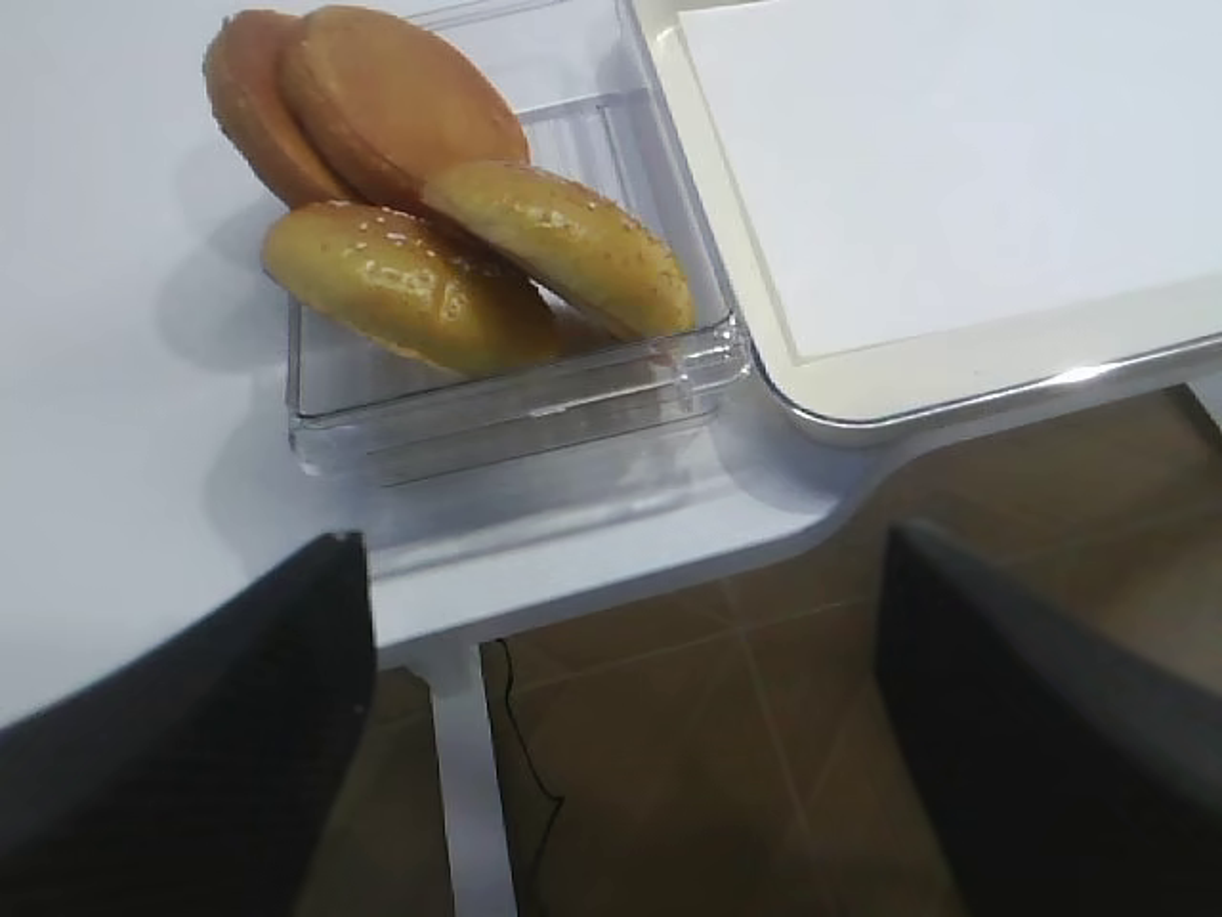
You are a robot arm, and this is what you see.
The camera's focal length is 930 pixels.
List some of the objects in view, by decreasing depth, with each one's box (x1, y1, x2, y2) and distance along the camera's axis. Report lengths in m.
- white cutting board: [636, 0, 1222, 424], 0.359 m
- sesame bread bun: [281, 6, 529, 210], 0.330 m
- sesame bread bun: [202, 10, 355, 208], 0.318 m
- clear plastic tray: [286, 0, 748, 485], 0.270 m
- sesame bread bun: [262, 203, 561, 376], 0.259 m
- sesame bread bun: [422, 162, 695, 340], 0.254 m

